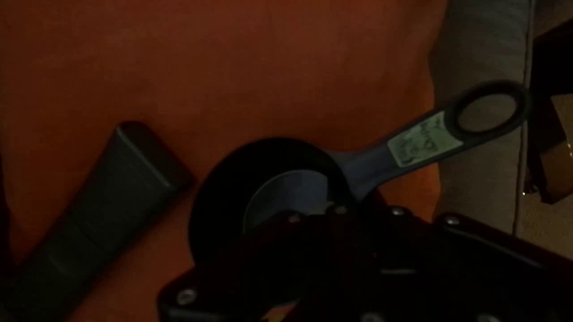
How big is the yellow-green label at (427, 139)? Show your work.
True span: about 2.5 cm
Edges: (394, 157), (447, 130)
Apparent span = sqrt((447 - 394)^2 + (157 - 130)^2) = 59 px
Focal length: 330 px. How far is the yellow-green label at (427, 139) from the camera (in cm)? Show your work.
Depth = focal length * true span / apparent span = 330 * 2.5 / 59 = 14.0 cm
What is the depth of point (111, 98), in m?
0.208
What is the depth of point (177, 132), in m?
0.216
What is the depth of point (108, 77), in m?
0.204
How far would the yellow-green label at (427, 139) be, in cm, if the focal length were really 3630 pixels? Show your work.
Depth = focal length * true span / apparent span = 3630 * 2.5 / 59 = 153.8 cm
